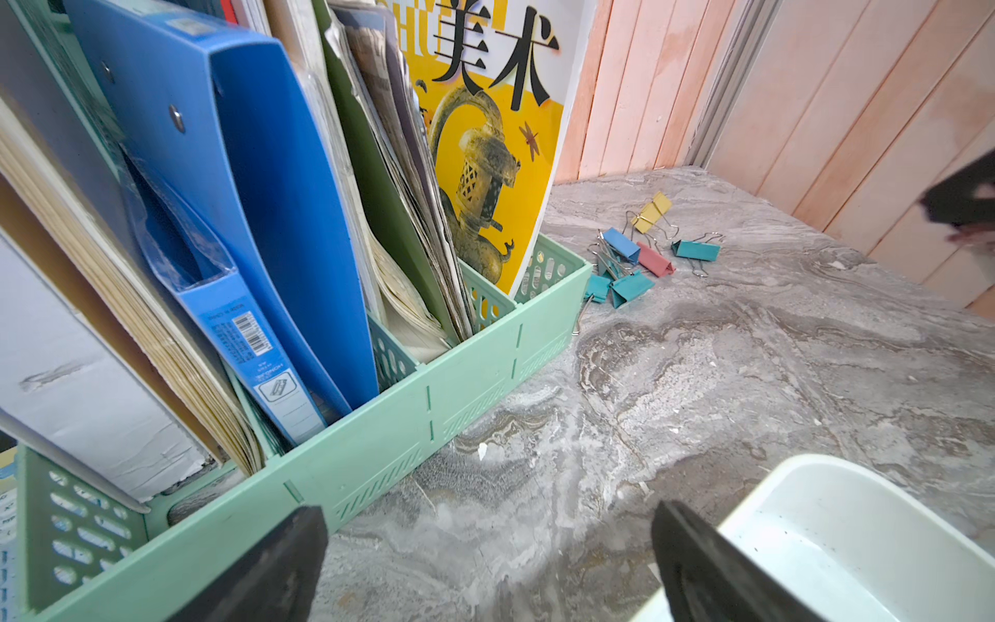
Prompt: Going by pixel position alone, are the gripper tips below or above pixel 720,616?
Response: above

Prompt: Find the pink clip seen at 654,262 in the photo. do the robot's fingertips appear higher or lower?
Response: lower

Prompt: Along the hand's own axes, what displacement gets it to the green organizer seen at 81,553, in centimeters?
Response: left: 17.7, down: 6.5, forward: 2.9

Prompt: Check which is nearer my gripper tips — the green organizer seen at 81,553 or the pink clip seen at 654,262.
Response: green organizer

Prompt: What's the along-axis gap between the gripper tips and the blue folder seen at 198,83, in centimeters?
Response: 4.5

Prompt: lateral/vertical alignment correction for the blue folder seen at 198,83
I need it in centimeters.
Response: left: 7.5, up: 9.8

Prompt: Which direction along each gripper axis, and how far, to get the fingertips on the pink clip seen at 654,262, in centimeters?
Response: right: 20.0, down: 4.5, forward: 33.9

